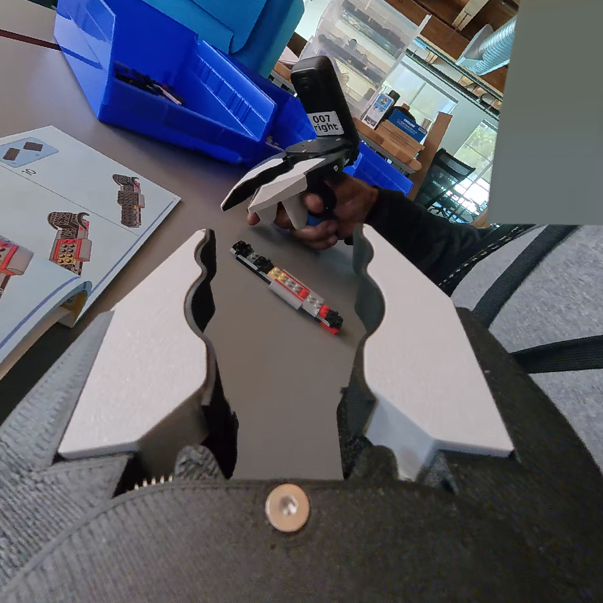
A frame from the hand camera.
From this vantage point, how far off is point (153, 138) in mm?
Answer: 406 millimetres
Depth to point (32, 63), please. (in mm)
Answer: 363 millimetres
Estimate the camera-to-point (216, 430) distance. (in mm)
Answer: 183 millimetres
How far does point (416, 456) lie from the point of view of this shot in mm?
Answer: 68 millimetres
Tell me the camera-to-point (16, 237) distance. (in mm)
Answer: 192 millimetres
